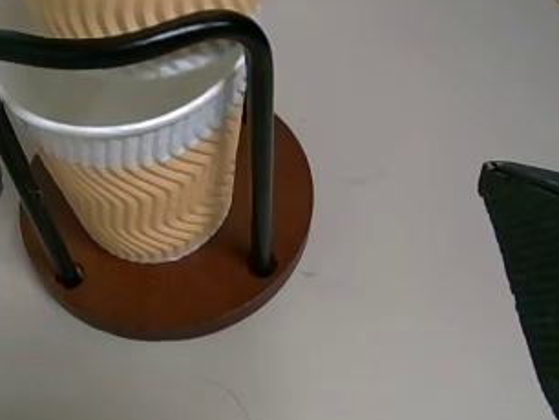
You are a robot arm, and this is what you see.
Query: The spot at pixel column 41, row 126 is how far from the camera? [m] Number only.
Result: 0.16
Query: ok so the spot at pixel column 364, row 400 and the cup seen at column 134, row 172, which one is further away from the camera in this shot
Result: spot at pixel column 364, row 400
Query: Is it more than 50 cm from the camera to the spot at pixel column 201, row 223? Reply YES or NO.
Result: NO
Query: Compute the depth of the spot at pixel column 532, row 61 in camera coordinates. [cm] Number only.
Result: 31
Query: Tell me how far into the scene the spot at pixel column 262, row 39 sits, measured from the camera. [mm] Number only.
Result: 152
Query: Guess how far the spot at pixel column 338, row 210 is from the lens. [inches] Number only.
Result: 11
